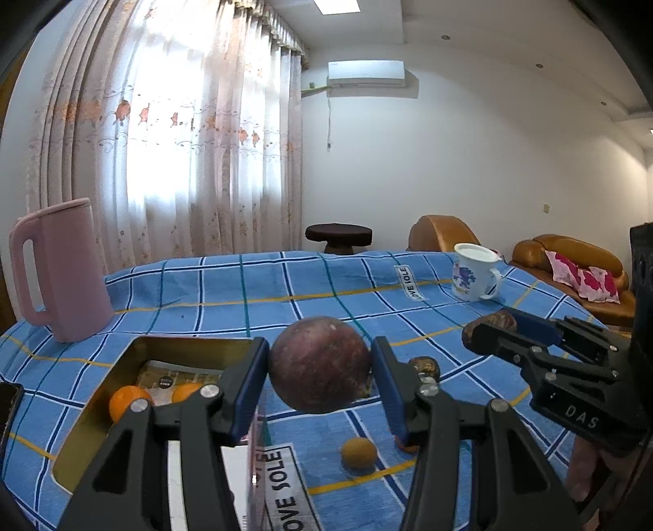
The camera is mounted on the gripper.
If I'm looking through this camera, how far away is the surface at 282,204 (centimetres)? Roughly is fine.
I'd estimate 216 centimetres.

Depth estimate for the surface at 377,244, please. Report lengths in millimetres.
The depth is 2553 millimetres.

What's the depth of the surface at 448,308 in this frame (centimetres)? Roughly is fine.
Around 41 centimetres.

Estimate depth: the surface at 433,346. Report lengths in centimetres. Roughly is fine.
It's 30 centimetres away.

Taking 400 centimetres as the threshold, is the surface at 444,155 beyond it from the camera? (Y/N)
N.

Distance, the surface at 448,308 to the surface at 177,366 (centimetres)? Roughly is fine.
Straight line: 43 centimetres.

